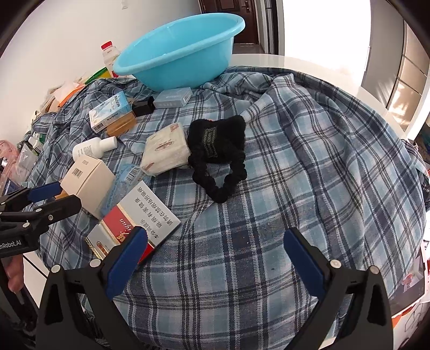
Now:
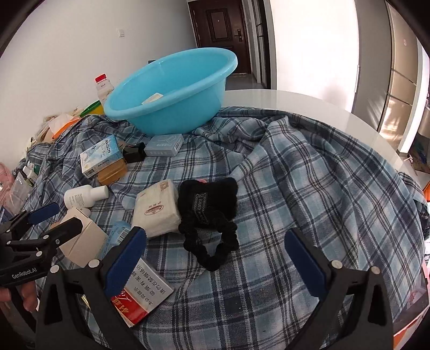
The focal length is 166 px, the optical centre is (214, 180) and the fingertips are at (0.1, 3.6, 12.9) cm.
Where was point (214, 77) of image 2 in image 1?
[222, 35]
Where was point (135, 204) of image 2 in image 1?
[144, 147]
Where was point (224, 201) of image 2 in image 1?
[232, 135]
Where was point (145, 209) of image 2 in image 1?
[156, 146]
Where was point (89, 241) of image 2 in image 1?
[98, 181]
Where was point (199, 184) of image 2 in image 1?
[209, 121]
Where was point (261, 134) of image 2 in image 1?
[267, 87]
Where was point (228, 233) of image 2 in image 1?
[237, 160]
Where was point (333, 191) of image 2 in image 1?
[337, 142]
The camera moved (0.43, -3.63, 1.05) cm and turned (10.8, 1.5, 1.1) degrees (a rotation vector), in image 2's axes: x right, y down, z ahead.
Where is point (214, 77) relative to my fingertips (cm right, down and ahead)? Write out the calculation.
In image 1: (222, 35)
Lens distortion: too large to triangulate
Depth by eye ~ 22.0 cm
Right of the camera ~ 0.0 cm
Down from the camera ~ -15.8 cm
Offset = (right, down, depth) - fingertips = (0.0, -15.8, 22.0) - (0.1, 3.6, 12.9) = (-0.1, -19.4, 9.1) cm
Is that point where the fingertips would close? no
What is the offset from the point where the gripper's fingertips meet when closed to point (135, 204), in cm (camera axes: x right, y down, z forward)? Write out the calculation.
In image 1: (144, 147)
Lens distortion: too large to triangulate
Depth by eye ~ 21.6 cm
Right of the camera ~ -11.3 cm
Down from the camera ~ 3.4 cm
Offset = (right, down, depth) - fingertips = (-11.3, 3.4, 21.6) - (0.1, 3.6, 12.9) = (-11.4, -0.2, 8.7) cm
Is that point where the fingertips would close? no
